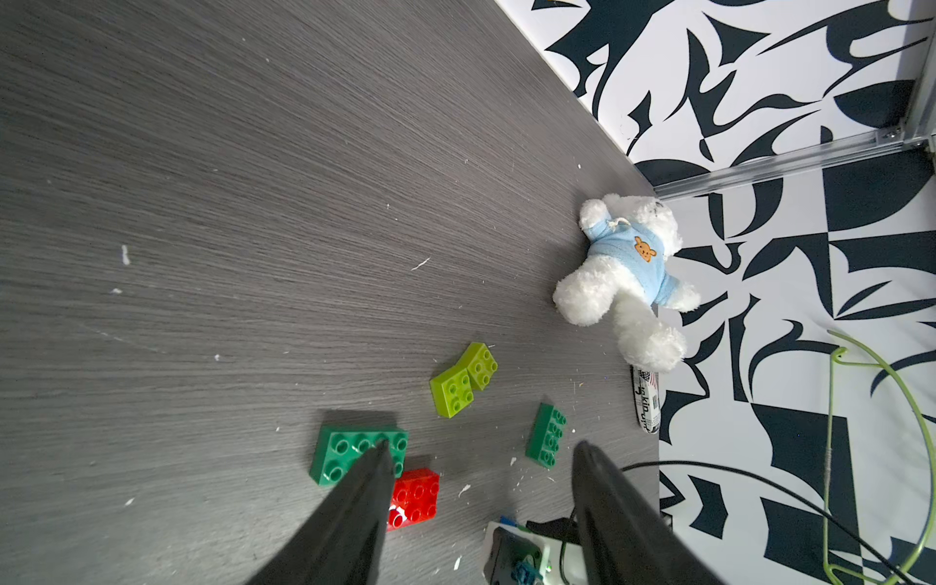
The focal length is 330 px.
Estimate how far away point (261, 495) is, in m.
0.21
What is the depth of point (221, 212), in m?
0.20
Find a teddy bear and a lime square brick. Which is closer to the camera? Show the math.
Teddy bear: pixel (622, 277), depth ≈ 46.8 cm
Lime square brick: pixel (450, 384), depth ≈ 29.3 cm
Comparison: 29.3 < 46.8
Answer: lime square brick
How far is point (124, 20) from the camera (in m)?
0.18
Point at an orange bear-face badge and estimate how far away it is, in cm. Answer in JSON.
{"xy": [645, 250], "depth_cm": 48.5}
